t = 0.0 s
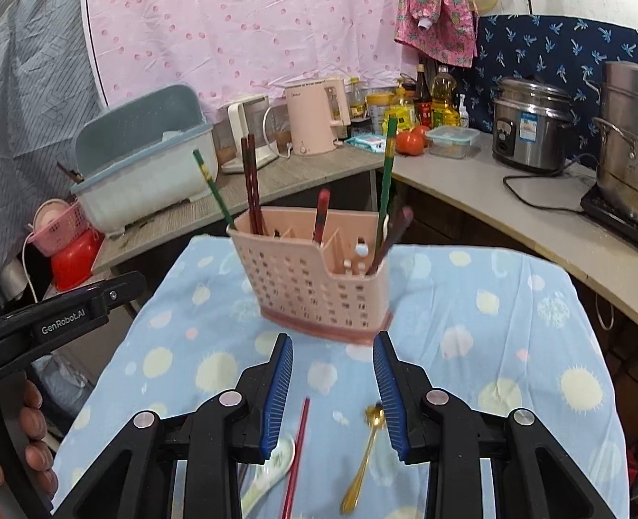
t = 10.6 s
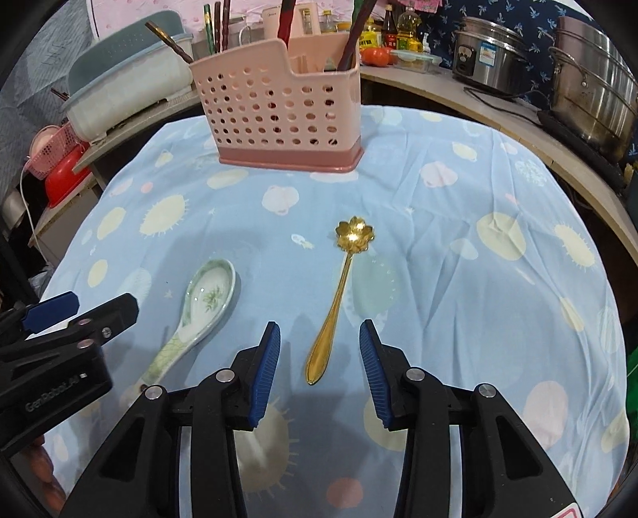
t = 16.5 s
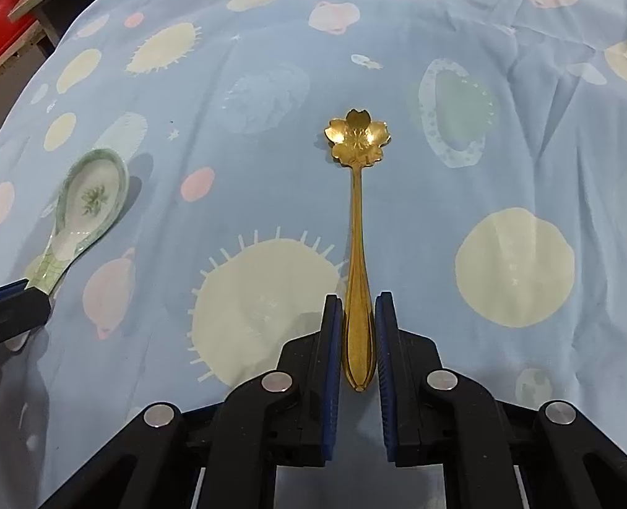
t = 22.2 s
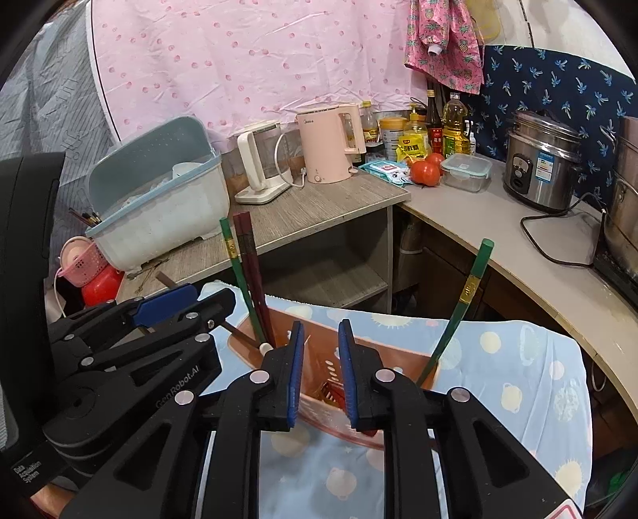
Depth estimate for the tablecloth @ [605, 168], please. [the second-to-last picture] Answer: 12.9 cm.
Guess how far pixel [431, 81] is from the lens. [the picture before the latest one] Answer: 17.5 cm.
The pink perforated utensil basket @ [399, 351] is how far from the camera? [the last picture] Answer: 18.3 cm.
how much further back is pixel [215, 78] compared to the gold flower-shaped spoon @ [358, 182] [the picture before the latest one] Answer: 5.8 cm.
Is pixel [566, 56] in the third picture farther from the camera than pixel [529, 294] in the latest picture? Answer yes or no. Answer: No.
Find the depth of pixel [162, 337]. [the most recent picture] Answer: 8.6 cm.
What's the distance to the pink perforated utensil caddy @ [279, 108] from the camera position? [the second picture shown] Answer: 19.9 cm.
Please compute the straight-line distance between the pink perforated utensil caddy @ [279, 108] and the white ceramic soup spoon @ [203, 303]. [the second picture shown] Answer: 18.7 cm.
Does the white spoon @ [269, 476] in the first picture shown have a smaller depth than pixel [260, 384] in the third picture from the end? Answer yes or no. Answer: No.
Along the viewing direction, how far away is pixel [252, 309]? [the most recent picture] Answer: 24.2 cm.
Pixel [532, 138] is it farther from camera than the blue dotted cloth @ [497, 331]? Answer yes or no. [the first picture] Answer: Yes.
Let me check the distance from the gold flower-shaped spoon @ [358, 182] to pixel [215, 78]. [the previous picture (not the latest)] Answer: 12.7 cm.
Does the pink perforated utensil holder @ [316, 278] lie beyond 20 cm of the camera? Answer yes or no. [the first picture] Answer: Yes.
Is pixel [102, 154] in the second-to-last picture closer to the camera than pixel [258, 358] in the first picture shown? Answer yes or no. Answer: Yes.
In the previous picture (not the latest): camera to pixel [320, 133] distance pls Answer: 17.5 cm.
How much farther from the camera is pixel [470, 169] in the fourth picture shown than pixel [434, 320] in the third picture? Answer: 43.9 cm.
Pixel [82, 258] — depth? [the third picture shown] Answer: 17.5 cm.
